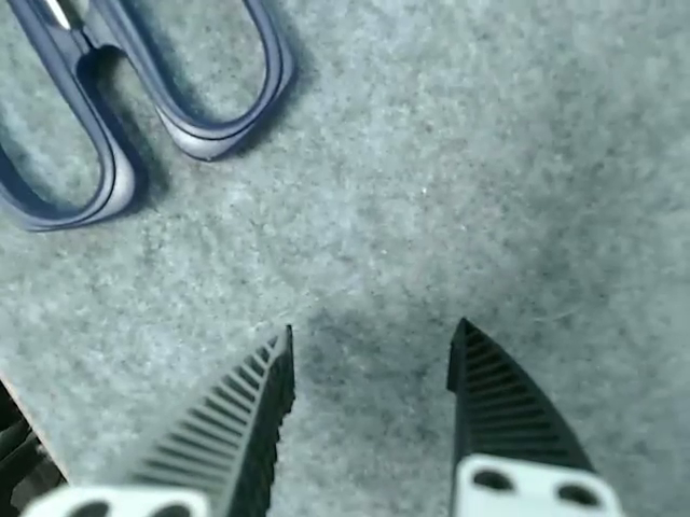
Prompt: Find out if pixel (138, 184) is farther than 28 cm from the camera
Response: no

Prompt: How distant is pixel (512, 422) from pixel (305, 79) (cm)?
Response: Best guess: 8.5 cm.

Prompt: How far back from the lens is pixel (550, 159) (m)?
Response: It's 0.115 m away.

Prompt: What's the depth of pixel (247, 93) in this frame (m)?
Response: Depth: 0.114 m.

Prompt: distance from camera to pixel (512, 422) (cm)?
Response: Around 8.6 cm.

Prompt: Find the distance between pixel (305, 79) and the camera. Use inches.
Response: Pixel (305, 79) sits about 4.5 in away.

